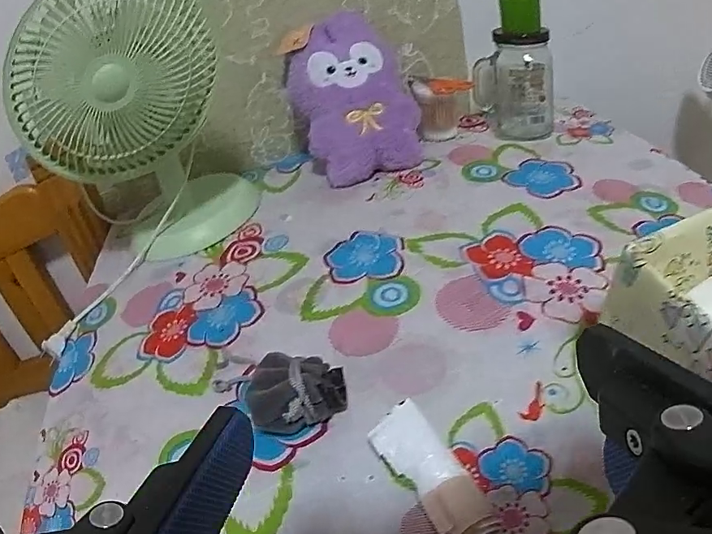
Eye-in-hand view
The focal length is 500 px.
Query: To stack the purple plush at column 354, row 101 on top of the green fan at column 110, row 61, which way across the picture must the purple plush at column 354, row 101 be moved, left or right?
Result: left
Query: If this photo were flipped top-to-bottom, which side of the green fan at column 110, row 61 would the purple plush at column 354, row 101 be on: right or left?
Result: right
